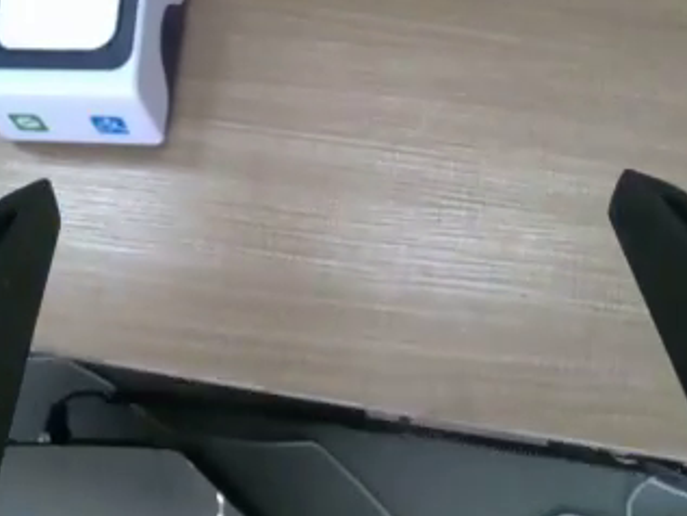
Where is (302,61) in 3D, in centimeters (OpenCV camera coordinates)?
(-2.3, -10.9, 39.0)

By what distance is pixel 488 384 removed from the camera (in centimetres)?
34.8

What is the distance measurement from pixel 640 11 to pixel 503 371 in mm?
215

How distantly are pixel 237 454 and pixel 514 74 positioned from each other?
92.5 centimetres

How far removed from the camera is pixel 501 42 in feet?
1.293

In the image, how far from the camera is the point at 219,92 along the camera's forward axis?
38.6 cm

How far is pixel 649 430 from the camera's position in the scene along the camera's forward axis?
13.61 inches

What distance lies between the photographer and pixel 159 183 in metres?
0.371

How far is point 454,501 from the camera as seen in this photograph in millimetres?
1162

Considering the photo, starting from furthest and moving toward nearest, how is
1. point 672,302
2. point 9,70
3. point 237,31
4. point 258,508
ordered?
point 258,508
point 237,31
point 9,70
point 672,302

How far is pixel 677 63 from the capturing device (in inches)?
15.45

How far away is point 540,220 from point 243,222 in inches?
5.95

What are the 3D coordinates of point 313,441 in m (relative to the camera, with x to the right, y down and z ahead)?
(-0.052, 0.302, 1.179)

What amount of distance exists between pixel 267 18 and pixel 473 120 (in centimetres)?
13.0

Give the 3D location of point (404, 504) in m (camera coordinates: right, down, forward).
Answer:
(0.095, 0.394, 1.161)

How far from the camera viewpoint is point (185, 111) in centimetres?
38.3

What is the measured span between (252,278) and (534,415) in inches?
5.91

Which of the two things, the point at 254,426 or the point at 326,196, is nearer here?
the point at 326,196

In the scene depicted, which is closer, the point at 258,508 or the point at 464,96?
the point at 464,96

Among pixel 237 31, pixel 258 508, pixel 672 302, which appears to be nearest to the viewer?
pixel 672 302

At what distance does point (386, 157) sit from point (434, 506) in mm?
914

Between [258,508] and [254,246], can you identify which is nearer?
[254,246]

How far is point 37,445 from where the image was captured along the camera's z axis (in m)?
0.988
